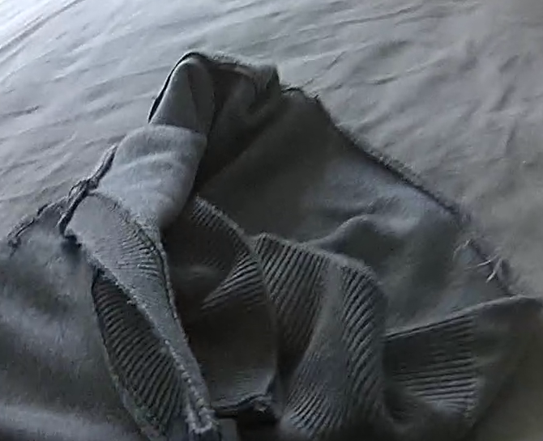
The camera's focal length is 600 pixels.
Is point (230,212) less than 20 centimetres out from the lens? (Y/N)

N

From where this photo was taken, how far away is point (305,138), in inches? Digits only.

14

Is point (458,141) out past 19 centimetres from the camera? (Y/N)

Y

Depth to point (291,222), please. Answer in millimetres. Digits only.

313

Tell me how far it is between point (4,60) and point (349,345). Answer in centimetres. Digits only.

70

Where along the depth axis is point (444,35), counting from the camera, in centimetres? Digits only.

47

